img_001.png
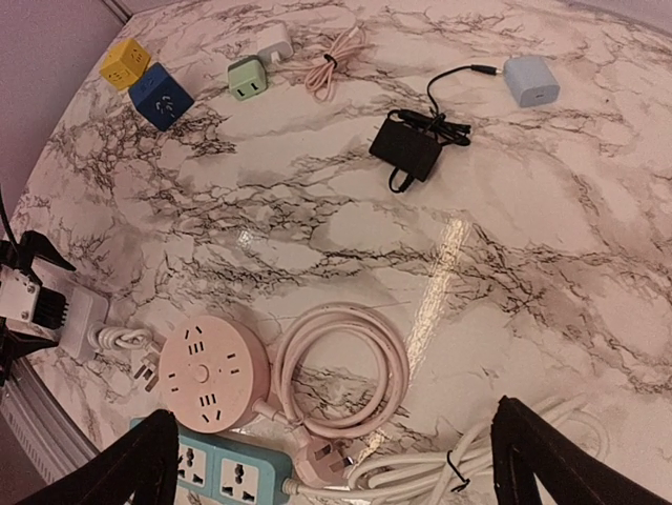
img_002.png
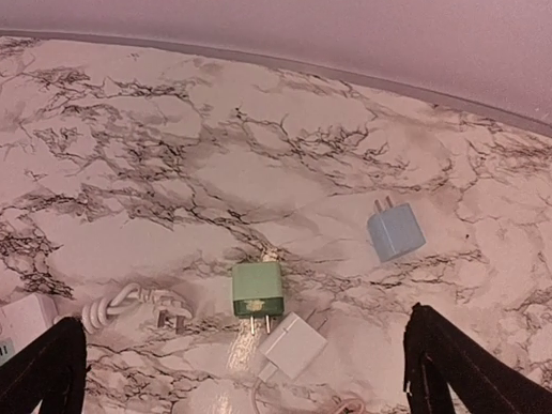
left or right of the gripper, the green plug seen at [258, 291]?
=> Right
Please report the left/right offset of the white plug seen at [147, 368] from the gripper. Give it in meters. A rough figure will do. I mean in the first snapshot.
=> Left by 0.17m
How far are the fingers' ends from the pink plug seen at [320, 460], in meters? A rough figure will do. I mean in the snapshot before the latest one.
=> 0.17m
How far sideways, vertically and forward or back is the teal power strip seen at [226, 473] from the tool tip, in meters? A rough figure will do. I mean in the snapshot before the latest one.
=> Left by 0.08m, down by 0.18m and forward by 0.08m
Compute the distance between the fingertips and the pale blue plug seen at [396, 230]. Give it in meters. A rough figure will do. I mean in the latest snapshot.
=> 0.25m
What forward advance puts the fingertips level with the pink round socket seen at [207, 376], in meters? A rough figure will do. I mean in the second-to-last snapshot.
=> 0.14m
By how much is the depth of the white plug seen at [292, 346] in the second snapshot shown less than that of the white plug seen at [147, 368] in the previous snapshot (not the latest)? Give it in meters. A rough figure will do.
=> 0.05m
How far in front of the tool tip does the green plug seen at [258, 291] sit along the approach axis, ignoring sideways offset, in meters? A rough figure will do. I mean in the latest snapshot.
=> 0.15m
